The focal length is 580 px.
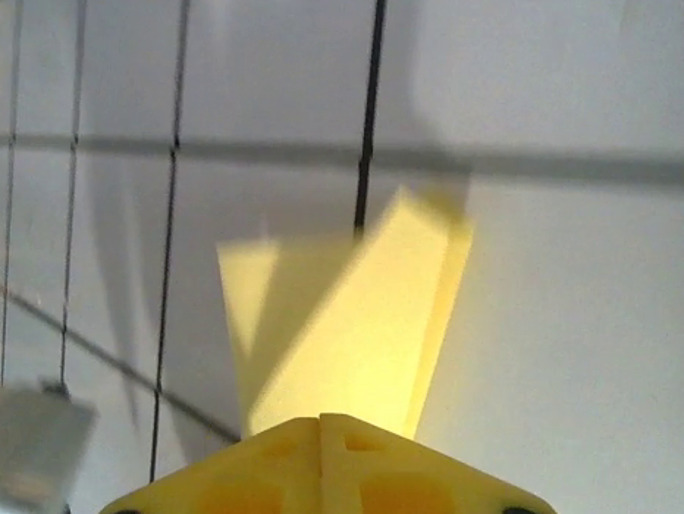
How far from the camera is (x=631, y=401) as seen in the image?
0.385 feet

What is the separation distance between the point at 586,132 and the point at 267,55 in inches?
4.23

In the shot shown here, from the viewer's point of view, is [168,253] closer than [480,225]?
No

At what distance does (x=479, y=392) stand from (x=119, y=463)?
0.19 m

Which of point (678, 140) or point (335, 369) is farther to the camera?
point (335, 369)

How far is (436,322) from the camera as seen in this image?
0.14 metres

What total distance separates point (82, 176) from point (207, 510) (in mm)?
255

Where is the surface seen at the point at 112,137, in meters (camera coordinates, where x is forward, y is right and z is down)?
(0.262, -0.107, -0.056)

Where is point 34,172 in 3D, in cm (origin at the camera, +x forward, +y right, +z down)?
(33.2, -18.4, -5.0)

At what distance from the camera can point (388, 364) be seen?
0.488ft

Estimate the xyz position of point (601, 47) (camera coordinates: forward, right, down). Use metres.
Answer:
(0.118, 0.052, -0.042)

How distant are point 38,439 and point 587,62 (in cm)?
14.7

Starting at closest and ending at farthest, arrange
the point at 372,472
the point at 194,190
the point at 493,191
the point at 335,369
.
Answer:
1. the point at 372,472
2. the point at 493,191
3. the point at 335,369
4. the point at 194,190

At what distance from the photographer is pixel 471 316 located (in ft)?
0.46

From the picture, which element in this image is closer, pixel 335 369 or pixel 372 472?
pixel 372 472

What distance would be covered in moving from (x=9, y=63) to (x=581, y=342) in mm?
385

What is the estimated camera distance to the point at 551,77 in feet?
0.41

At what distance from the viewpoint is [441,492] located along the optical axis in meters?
0.07

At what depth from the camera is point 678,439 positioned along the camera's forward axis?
0.367ft

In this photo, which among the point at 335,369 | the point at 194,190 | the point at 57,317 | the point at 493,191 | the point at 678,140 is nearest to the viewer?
the point at 678,140

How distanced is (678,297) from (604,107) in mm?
39

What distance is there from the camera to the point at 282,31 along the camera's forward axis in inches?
7.17

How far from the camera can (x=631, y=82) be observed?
0.12m
